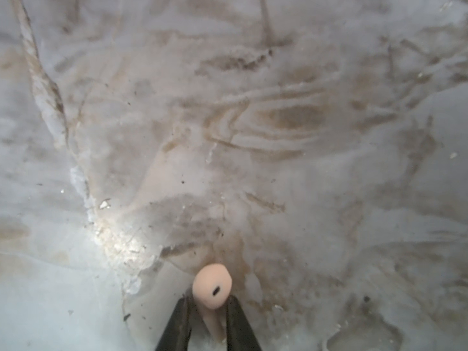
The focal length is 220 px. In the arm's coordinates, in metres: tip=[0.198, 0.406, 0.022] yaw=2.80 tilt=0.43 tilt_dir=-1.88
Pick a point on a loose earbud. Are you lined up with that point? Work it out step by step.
Loose earbud: pixel (211, 285)
Going straight down, the gripper lands at: (205, 309)
Error right in the image ≈ 0.003 m
Error up in the image ≈ 0.010 m
Image right, in the arm's axes = (cos(yaw), sin(yaw)) = (cos(2.80), sin(2.80)) = (-0.942, 0.335)
Image up, in the arm's axes = (-sin(yaw), cos(yaw)) = (-0.335, -0.942)
Move = error right · image right + error up · image up = 0.003 · (-0.942, 0.335) + 0.010 · (-0.335, -0.942) = (-0.006, -0.008) m
New position = tip + move = (0.198, 0.406) + (-0.006, -0.008) = (0.192, 0.398) m
Distance to move = √((-0.006)² + (-0.008)²) = 0.010 m
Lined up (within 0.02 m)? 0.010 < 0.02, so yes
